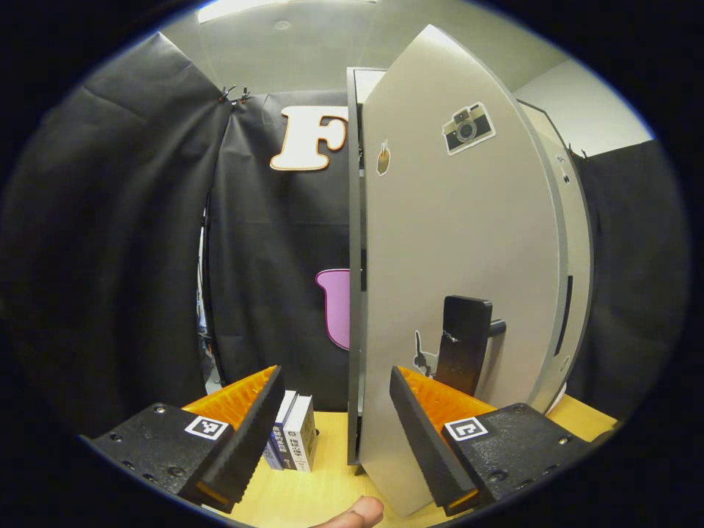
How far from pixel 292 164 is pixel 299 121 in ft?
0.670

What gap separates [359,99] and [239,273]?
0.582m

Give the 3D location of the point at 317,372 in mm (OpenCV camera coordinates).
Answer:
(-105, 391, 669)

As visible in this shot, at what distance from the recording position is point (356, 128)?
310 millimetres

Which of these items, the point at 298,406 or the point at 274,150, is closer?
the point at 298,406

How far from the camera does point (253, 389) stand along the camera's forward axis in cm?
10.4

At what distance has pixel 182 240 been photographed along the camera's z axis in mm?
499

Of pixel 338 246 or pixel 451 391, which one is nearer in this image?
pixel 451 391

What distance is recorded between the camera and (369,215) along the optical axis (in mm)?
304

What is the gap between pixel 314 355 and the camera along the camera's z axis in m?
0.666

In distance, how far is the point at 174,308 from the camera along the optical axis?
471 millimetres

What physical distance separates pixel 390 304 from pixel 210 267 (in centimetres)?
56.6

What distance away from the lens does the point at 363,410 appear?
30.5 cm

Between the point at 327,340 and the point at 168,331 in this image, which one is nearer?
the point at 168,331

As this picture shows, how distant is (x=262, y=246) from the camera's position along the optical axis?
64.2 centimetres

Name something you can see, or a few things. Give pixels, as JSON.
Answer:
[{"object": "black handle", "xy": [465, 341]}]

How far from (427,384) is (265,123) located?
0.888 m

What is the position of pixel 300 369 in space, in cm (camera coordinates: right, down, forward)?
(-16.1, 37.9, 66.2)
